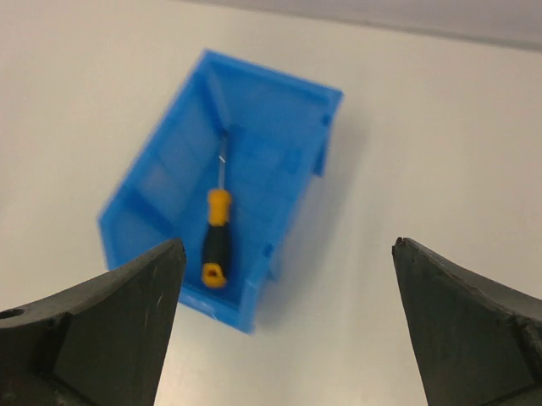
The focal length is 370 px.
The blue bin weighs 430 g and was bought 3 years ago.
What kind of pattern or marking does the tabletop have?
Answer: None, it looks plain
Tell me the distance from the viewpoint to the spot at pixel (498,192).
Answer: Approx. 0.419 m.
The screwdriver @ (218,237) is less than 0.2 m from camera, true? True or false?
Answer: False.
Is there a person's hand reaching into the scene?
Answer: No, there is no hand in view.
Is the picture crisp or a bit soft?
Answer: It looks a bit soft and blurry overall.
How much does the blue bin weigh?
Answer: 430 g
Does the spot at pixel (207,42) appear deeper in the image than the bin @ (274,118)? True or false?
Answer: True.
